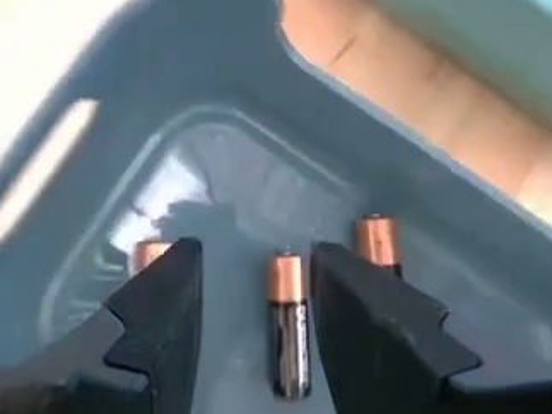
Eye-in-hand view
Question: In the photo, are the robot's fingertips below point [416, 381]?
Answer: No.

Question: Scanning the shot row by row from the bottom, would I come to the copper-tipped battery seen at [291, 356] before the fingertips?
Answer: Yes.

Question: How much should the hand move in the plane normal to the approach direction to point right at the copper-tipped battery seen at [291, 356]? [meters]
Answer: Go 0.017 m right and 0.066 m down.

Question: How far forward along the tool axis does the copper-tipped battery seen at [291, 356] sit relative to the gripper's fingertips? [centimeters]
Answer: Around 5.7 cm to go.

